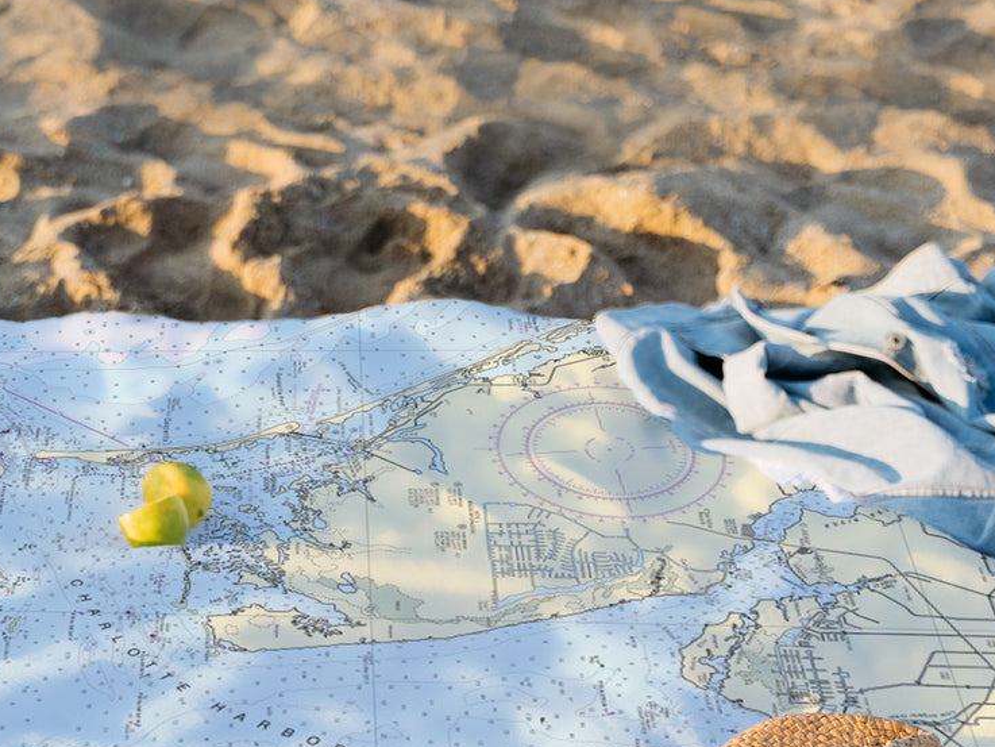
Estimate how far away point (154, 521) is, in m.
2.221
